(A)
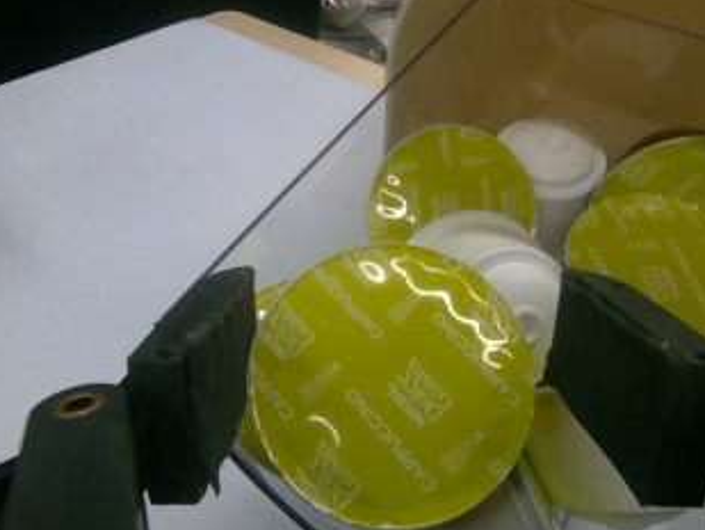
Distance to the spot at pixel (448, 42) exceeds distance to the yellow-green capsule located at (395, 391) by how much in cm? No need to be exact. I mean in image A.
7
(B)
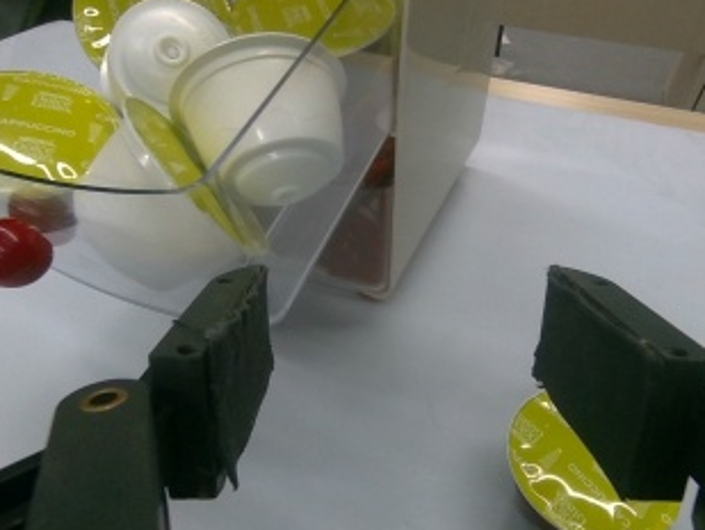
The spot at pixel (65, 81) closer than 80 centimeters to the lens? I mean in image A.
yes
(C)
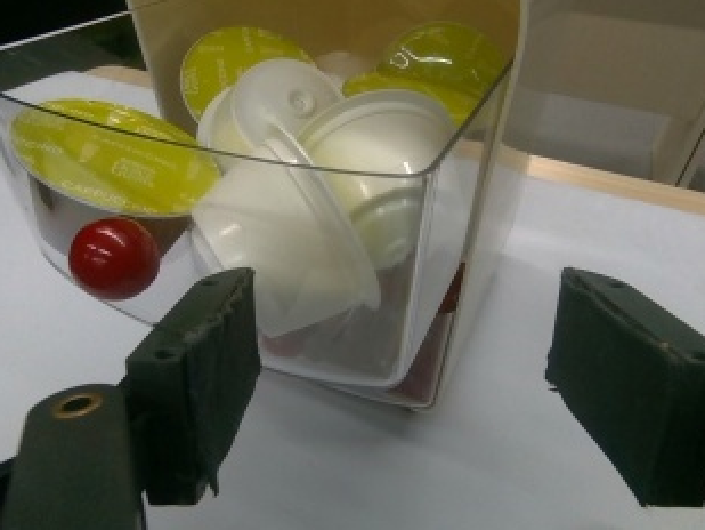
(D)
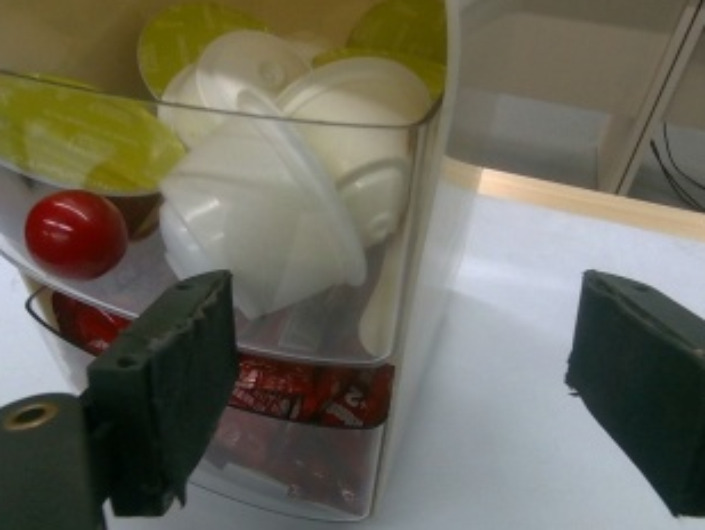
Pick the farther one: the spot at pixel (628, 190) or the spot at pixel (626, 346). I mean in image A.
spot at pixel (628, 190)
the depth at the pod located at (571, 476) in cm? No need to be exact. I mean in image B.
15
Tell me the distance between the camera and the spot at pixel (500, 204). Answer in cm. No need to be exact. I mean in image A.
15
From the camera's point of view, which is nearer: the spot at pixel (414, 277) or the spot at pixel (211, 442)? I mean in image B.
spot at pixel (211, 442)
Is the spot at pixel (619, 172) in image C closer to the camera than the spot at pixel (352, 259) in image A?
no
